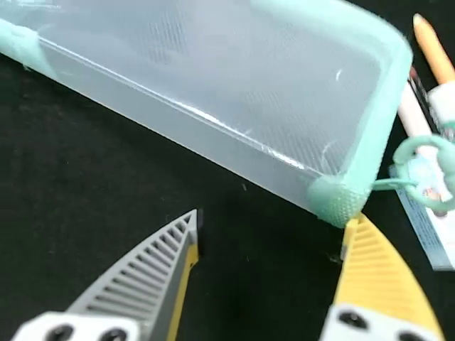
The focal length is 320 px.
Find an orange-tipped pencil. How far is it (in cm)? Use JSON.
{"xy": [433, 53], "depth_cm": 22.2}
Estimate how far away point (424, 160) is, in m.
0.188
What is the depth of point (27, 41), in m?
0.164
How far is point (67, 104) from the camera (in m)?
0.177
